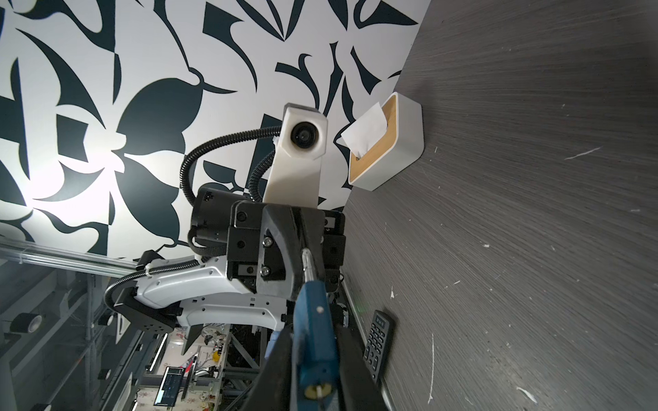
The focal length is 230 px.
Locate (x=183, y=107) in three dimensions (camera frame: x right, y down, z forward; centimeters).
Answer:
(-32.6, -23.5, 57.4)

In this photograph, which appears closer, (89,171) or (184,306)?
(184,306)

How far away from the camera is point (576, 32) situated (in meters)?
0.242

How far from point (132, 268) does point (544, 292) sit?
926mm

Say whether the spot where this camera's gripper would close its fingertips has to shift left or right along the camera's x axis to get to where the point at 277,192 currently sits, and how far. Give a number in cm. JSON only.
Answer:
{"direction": "left", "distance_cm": 3.0}

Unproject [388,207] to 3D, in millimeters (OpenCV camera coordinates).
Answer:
(155, -1, 477)

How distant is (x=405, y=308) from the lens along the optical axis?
37.0cm

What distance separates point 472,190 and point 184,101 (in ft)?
2.081

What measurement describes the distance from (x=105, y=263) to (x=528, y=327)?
0.964 meters

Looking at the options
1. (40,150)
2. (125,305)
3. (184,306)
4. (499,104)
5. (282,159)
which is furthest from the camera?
(40,150)

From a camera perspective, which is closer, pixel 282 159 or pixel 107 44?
pixel 282 159

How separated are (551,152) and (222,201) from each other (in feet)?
1.147

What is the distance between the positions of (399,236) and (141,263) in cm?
45.2

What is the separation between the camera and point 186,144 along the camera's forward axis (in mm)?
610

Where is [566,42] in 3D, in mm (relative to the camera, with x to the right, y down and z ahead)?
(272, -167, 248)

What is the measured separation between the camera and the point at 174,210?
676mm

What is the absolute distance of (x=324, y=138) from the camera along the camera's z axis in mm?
179

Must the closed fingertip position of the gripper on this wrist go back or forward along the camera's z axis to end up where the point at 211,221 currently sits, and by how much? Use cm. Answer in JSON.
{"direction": "forward", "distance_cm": 15.1}

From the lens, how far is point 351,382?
0.065 metres

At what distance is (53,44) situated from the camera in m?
0.485

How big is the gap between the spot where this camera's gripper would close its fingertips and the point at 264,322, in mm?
391

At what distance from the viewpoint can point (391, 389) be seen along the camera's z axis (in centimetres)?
35.5

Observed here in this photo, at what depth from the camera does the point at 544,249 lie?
22.2cm

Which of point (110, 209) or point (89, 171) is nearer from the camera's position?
point (89, 171)

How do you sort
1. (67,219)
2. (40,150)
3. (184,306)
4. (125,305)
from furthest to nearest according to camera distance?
(67,219)
(40,150)
(184,306)
(125,305)

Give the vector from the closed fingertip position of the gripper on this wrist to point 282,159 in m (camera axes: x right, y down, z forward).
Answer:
(-0.024, -0.087, 0.089)

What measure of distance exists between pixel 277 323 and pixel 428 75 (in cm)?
54.1
